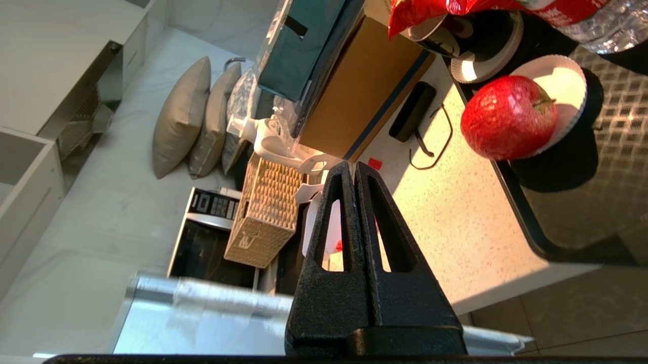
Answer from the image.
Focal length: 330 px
- The white dish @ (562, 91) and the spot at (623, 36): which one is nearer to the camera?
- The spot at (623, 36).
- The spot at (33, 289) and the apple @ (507, 117): which one is nearer to the camera?
- The apple @ (507, 117).
- The spot at (560, 116) and the spot at (131, 233): which one is nearer to the camera?
- The spot at (560, 116).
